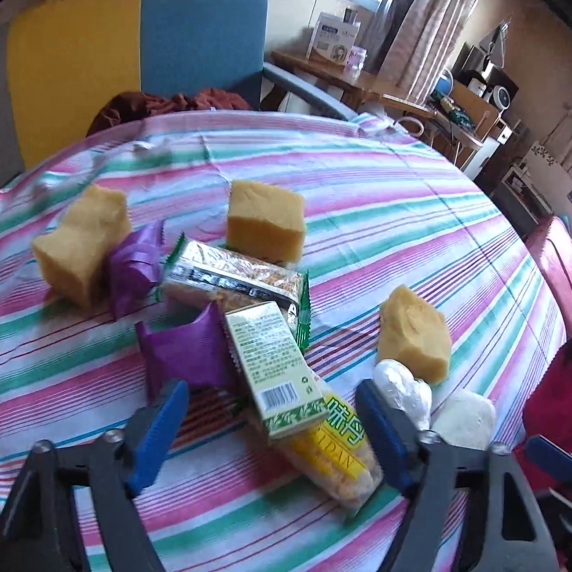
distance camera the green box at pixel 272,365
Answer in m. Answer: From where the picture was taken, the green box at pixel 272,365 is about 0.128 metres away.
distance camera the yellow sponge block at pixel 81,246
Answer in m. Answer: From where the picture was taken, the yellow sponge block at pixel 81,246 is about 0.140 metres away.
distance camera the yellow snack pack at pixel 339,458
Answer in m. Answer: From where the picture was taken, the yellow snack pack at pixel 339,458 is about 0.135 metres away.
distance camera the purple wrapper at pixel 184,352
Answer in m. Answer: From where the picture was taken, the purple wrapper at pixel 184,352 is about 0.137 metres away.
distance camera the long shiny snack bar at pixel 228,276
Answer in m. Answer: From where the picture was taken, the long shiny snack bar at pixel 228,276 is about 0.178 metres away.
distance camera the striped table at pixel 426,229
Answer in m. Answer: From where the picture was taken, the striped table at pixel 426,229 is about 0.295 metres away.
